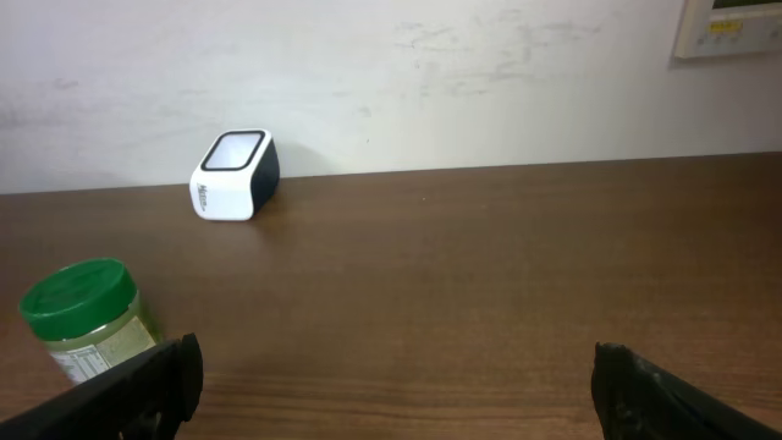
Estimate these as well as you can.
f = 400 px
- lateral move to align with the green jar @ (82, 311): left: 0.207 m
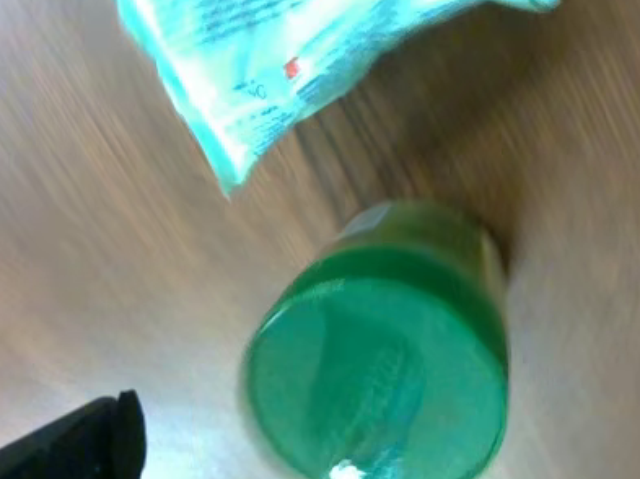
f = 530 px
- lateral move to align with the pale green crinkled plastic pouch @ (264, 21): left: 0.036 m
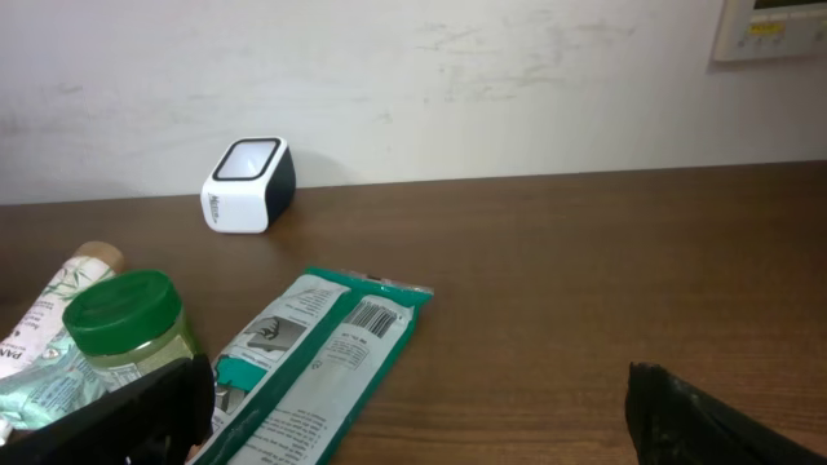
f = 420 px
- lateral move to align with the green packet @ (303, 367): left: 0.080 m
